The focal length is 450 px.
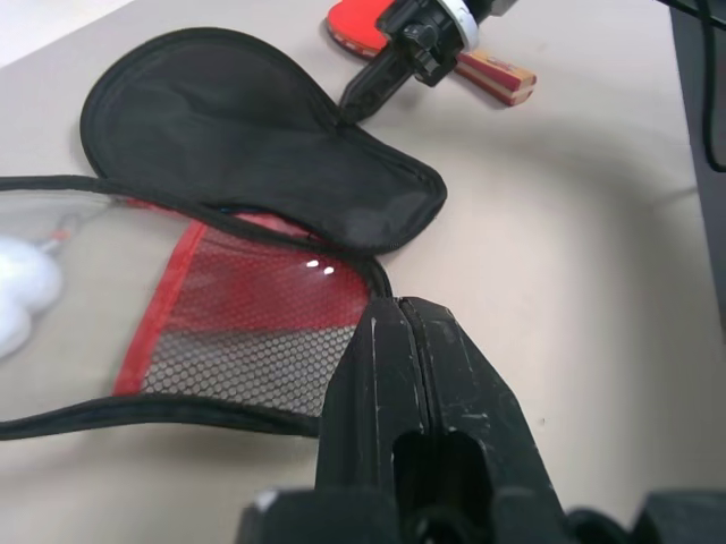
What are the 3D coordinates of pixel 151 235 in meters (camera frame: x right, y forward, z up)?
(-0.116, 0.247, 0.022)

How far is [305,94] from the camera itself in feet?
1.08

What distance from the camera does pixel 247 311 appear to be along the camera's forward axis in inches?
8.51

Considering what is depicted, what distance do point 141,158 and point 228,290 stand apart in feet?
0.40

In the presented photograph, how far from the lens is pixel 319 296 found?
0.23m

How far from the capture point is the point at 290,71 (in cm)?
33.3

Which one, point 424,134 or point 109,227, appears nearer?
point 109,227

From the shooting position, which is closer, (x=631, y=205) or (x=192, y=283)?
(x=192, y=283)

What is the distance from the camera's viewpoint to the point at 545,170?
33.1 centimetres

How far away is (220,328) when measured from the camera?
20.7 centimetres

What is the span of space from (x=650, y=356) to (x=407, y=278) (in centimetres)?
13.8

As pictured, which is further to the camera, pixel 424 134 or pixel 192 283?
pixel 424 134

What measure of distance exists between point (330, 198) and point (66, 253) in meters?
0.15

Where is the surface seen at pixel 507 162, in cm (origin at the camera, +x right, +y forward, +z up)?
(11.1, 33.3, 8.5)

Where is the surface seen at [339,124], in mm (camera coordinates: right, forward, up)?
(-15, 325, 111)

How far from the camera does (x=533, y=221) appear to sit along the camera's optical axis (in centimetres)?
30.0

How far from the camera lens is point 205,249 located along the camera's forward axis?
248 mm

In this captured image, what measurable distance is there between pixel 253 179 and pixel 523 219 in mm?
181

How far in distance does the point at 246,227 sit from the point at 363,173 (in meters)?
0.09

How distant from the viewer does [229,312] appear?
0.703 ft

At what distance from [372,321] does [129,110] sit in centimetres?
30.3
